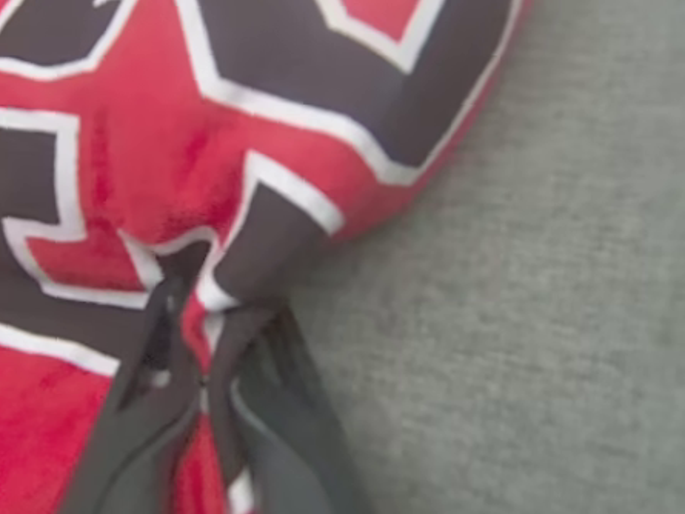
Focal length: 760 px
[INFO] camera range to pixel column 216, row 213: 4 inches
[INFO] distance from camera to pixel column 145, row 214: 4 inches
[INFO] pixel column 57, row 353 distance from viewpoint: 4 inches
